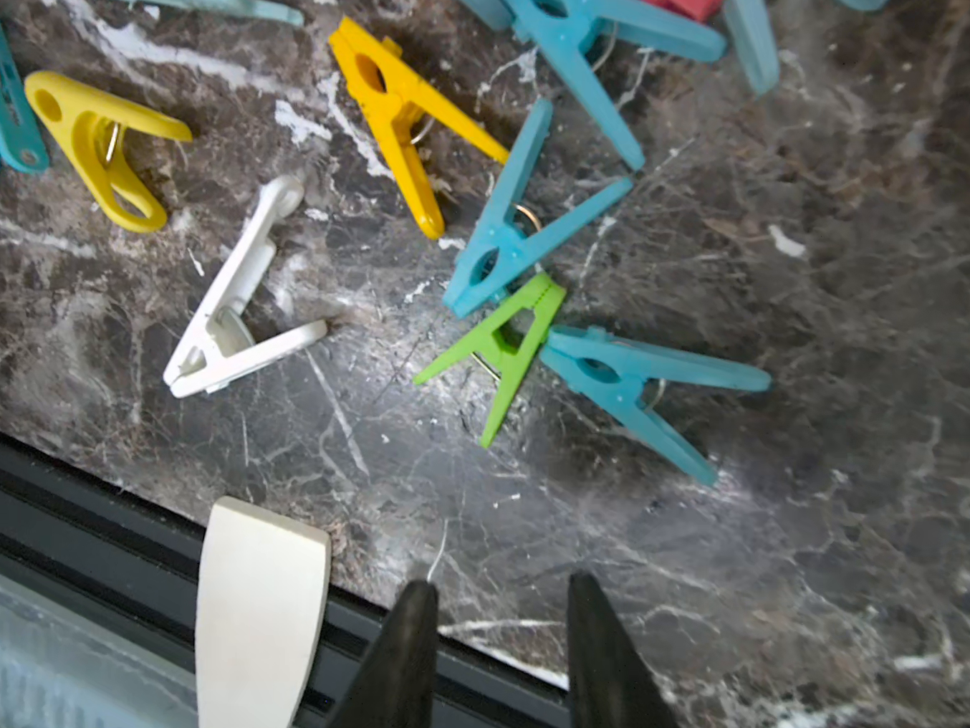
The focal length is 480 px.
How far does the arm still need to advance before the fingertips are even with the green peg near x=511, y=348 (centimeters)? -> About 5.8 cm along the axis.
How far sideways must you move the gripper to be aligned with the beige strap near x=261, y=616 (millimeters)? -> Just about 88 mm left.
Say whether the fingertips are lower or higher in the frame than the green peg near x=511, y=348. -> The fingertips are lower in the frame.
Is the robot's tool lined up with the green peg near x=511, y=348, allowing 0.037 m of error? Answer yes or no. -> Yes.
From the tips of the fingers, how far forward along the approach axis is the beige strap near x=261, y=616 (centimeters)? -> About 5.0 cm, forward only.
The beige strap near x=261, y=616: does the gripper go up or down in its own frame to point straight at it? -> You'd move down.
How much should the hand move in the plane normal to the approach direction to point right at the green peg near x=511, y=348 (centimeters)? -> Move 0.2 cm right and 2.2 cm up.
